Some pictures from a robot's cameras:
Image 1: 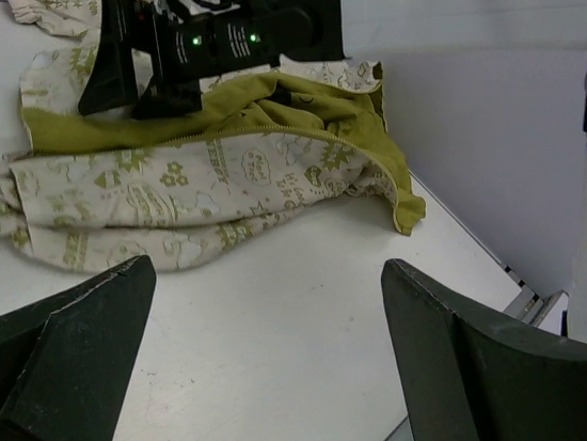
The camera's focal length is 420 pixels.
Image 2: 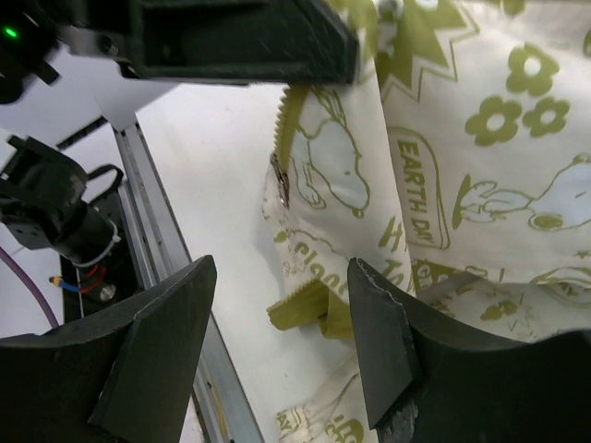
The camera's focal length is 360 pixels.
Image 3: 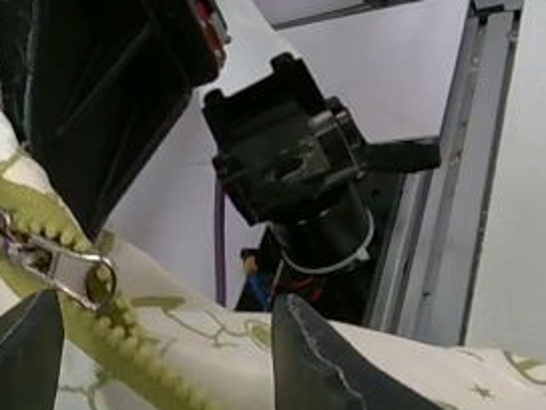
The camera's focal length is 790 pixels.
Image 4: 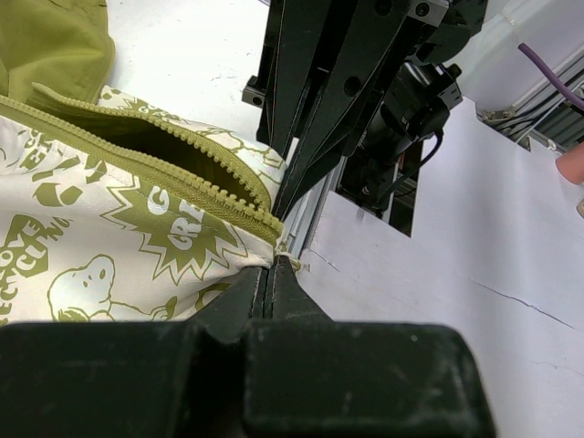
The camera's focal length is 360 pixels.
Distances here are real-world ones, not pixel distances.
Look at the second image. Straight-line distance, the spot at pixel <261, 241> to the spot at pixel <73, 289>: twenty-two centimetres.
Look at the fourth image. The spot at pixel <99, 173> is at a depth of fifteen centimetres.
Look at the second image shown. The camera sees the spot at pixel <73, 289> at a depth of forty-one centimetres.
